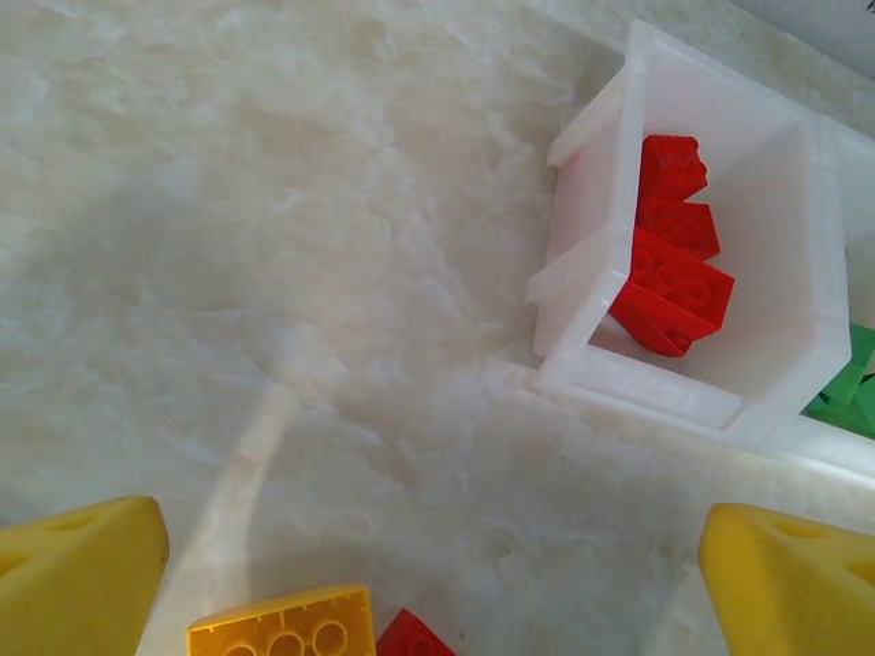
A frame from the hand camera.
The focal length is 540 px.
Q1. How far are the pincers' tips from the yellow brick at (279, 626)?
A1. Around 13.6 centimeters to the yellow brick at (279, 626).

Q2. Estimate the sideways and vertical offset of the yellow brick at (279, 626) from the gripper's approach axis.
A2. Go 5.6 centimeters to the left and 11.0 centimeters down.

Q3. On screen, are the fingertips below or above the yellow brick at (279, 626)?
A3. In the image, the fingertips are above the yellow brick at (279, 626).

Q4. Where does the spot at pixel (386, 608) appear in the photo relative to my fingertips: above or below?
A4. The spot at pixel (386, 608) appears below the fingertips in the photo.

